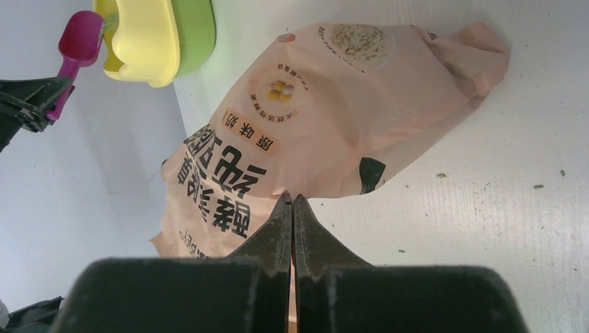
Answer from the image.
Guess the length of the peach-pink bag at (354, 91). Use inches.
approx. 9.6 in
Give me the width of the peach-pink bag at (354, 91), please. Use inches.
approx. 4.0 in
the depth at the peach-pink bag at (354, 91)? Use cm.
approx. 16.1 cm
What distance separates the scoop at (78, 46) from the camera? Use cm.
approx. 51.8 cm
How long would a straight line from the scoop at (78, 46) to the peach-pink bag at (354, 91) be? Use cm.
approx. 57.1 cm
